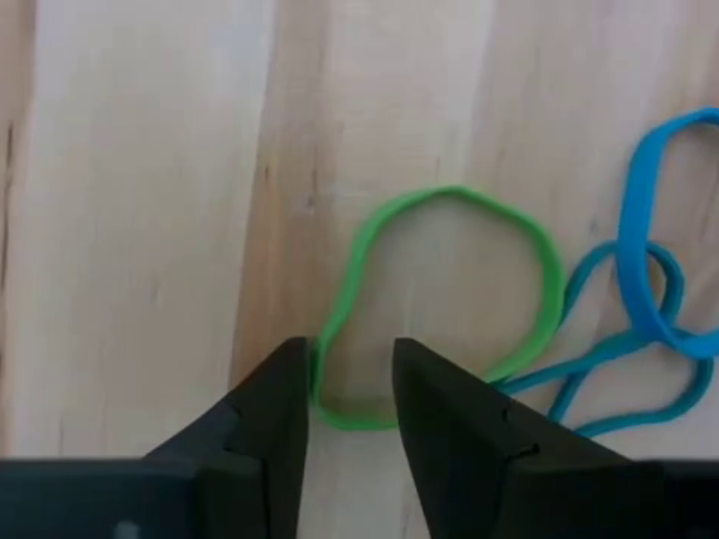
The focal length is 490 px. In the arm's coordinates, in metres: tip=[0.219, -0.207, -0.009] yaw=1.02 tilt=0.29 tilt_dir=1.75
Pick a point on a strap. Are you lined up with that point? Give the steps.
Strap: at (516, 361)
Where the gripper would land: (353, 358)
Gap right in the picture ≈ 0.026 m
Gap up in the picture ≈ 0.004 m
Picture right, in the arm's axes = (cos(yaw), sin(yaw)) = (cos(1.02), sin(1.02)) = (0.523, 0.852)
Picture up, in the arm's axes = (-sin(yaw), cos(yaw)) = (-0.852, 0.523)
Move = gap right × picture right + gap up × picture up = 0.026 × (0.523, 0.852) + 0.004 × (-0.852, 0.523) = (0.010, 0.024) m
Goal = tip + move = (0.219, -0.207) + (0.010, 0.024) = (0.229, -0.183) m
Distance to move = √(0.010² + 0.024²) = 0.026 m
Lined up (within 0.02 m)? 0.026 ≥ 0.02, so no
